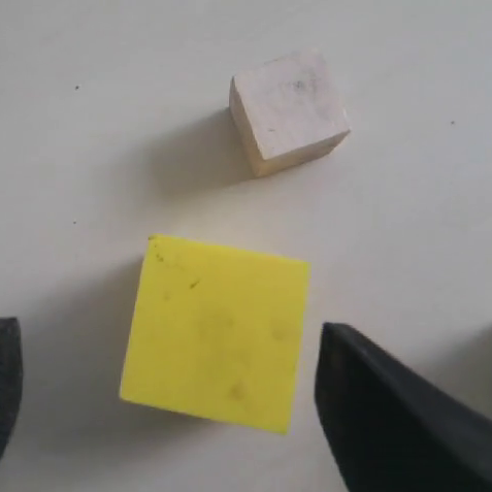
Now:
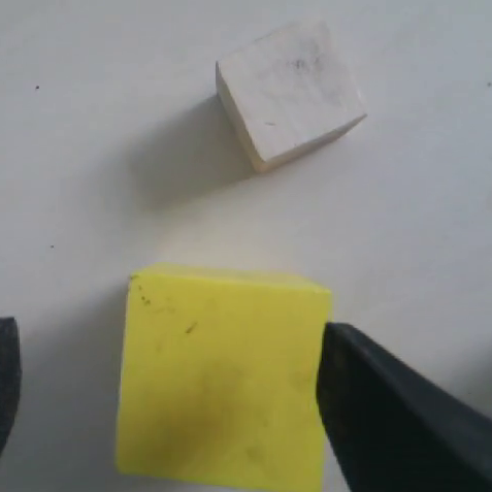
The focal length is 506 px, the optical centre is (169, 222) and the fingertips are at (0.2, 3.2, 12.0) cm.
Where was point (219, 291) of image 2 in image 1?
[220, 255]
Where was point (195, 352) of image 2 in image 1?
[196, 303]
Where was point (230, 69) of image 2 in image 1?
[243, 84]
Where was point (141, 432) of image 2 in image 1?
[145, 366]
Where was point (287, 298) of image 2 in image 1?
[274, 266]
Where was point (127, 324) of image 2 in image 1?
[142, 275]
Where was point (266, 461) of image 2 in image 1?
[247, 398]
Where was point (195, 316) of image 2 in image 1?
[199, 274]
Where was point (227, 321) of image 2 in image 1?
[225, 280]
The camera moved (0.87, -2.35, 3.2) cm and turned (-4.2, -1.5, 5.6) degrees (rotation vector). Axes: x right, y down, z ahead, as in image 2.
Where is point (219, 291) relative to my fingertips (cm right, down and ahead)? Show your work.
Match in image 1: (220, 255)
Lens distortion: small
With the camera's turn undone = (220, 255) rotated by (4.2, 1.5, -5.6) degrees = (234, 212)
Disparity in y = 212 - 291 = -79 px
Pixels from centre = 212 - 222 = -10 px
Depth = (focal length * move down - pixels from centre * move ahead) / disparity = (506 * (-2.35) - (-10) * 3.2) / (-79) = (-1189.1 - (-32)) / (-79) = -1157.1 / (-79) = 14.6 cm
Right of the camera = (x - centre x) * depth / focal length = (219 - 169) * 14.6 / 506 = 1.4 cm
Down from the camera = (y - centre y) * depth / focal length = (291 - 222) * 14.6 / 506 = 2.0 cm
From the fingertips = (right, down, depth) - fingertips = (1.4, 2.0, 14.6) - (0.2, 3.2, 12.0) = (1.2, -1.2, 2.6) cm
If I closed now, would that point be between the fingertips? no
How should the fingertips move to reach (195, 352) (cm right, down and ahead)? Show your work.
Match in image 1: (196, 303)
Lens distortion: small
With the camera's turn undone = (196, 303) rotated by (4.2, 1.5, -5.6) degrees = (215, 262)
Disparity in y = 262 - 352 = -90 px
Pixels from centre = 262 - 222 = 40 px
Depth = (focal length * move down - pixels from centre * move ahead) / disparity = (506 * (-2.35) - 40 * 3.2) / (-90) = (-1189.1 - 128) / (-90) = -1317.1 / (-90) = 14.6 cm
Right of the camera = (x - centre x) * depth / focal length = (195 - 169) * 14.6 / 506 = 0.8 cm
Down from the camera = (y - centre y) * depth / focal length = (352 - 222) * 14.6 / 506 = 3.8 cm
From the fingertips = (right, down, depth) - fingertips = (0.8, 3.8, 14.6) - (0.2, 3.2, 12.0) = (0.6, 0.6, 2.6) cm
If I closed now, would that point be between the fingertips? no
